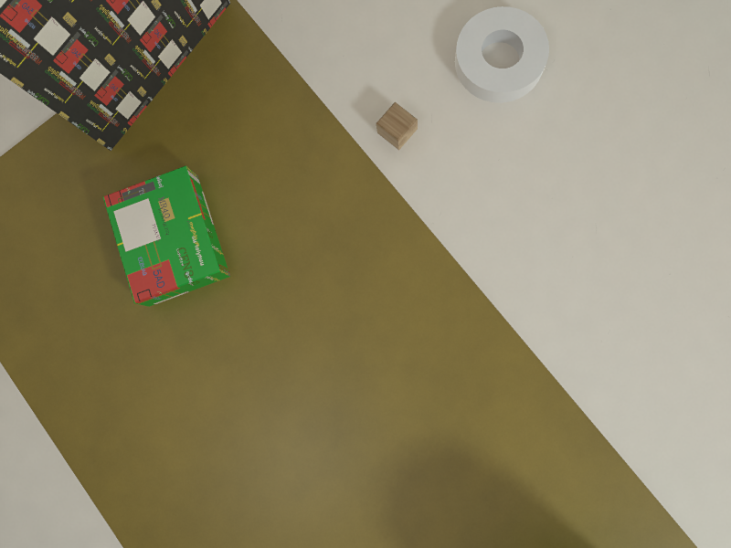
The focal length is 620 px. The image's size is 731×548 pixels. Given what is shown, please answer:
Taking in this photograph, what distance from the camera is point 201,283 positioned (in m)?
0.48

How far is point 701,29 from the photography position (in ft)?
1.61

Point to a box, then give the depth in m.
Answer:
[165, 237], 0.468 m

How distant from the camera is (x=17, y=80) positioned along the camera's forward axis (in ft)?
1.28

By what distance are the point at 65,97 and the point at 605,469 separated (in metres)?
0.46

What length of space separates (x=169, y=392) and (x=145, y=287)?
0.274ft

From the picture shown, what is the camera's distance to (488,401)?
459mm

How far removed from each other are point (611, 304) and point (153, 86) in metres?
0.40

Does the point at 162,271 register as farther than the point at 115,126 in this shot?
No

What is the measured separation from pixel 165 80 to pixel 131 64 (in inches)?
1.92

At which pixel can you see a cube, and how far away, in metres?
[397,125], 0.474 metres

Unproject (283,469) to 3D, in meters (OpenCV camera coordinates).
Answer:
(-0.061, 0.146, 0.464)

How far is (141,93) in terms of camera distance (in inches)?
19.60

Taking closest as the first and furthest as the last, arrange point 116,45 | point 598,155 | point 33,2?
point 33,2 < point 116,45 < point 598,155

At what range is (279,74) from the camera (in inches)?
20.08

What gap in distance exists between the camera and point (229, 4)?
52.2 centimetres

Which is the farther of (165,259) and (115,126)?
(115,126)

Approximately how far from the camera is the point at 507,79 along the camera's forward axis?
0.48m

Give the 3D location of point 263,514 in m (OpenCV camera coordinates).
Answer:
(-0.075, 0.178, 0.461)
